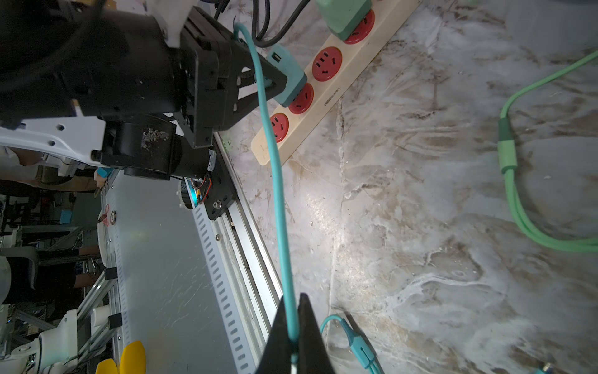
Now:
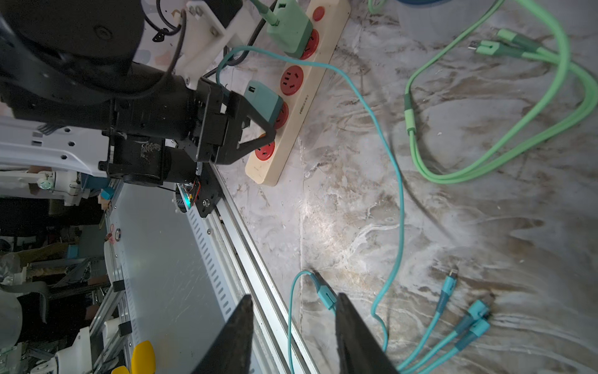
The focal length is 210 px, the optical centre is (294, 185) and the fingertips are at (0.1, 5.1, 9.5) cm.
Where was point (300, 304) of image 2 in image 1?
[326, 347]
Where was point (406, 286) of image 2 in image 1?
[473, 361]
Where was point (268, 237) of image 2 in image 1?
[290, 259]
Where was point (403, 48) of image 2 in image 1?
[503, 56]
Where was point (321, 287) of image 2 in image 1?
[355, 338]
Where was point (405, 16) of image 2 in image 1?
[519, 15]
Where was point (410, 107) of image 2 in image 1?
[510, 138]
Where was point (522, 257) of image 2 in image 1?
out of view
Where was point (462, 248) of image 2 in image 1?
[566, 334]
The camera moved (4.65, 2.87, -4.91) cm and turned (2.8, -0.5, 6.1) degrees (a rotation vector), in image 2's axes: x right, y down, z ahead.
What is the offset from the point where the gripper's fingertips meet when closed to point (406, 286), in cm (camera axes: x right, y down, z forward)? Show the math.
Same point in image 1: (473, 361)
Lens distortion: small
Corrected for the turn = (473, 361) rotated by (-2.8, 0.5, -6.1) degrees = (503, 359)
Shift in x = 503 - 406 = 97 px
Pixels from centre = 503 - 294 = 209 px
Depth = (focal length * move right - pixels from centre * move ahead) / shift = (210 * 4.65 - 209 * (-4.91)) / 97 = (976.5 - (-1026.19)) / 97 = 2002.69 / 97 = 20.6 cm
Right of the camera: about 10.9 cm
Down from the camera: about 9.3 cm
From the fingertips = (right, down, depth) - fingertips = (10.9, 9.3, 20.6) - (0.1, 5.1, 9.5) = (10.8, 4.2, 11.1) cm
Between the fingers? no
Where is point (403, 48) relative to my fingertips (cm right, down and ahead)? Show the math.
Same point in image 1: (503, 56)
Lens distortion: small
Corrected for the turn = (503, 56) rotated by (-2.8, 0.5, -6.1) degrees = (486, 48)
Shift in x = 486 - 403 = 83 px
Pixels from centre = 486 - 294 = 192 px
Depth = (focal length * move right - pixels from centre * move ahead) / shift = (210 * 4.65 - 192 * (-4.91)) / 83 = (976.5 - (-942.72)) / 83 = 1919.22 / 83 = 23.1 cm
Right of the camera: about 12.0 cm
Down from the camera: about -14.1 cm
From the fingertips = (right, down, depth) - fingertips = (12.0, -14.1, 23.1) - (0.1, 5.1, 9.5) = (11.9, -19.2, 13.6) cm
Between the fingers? no
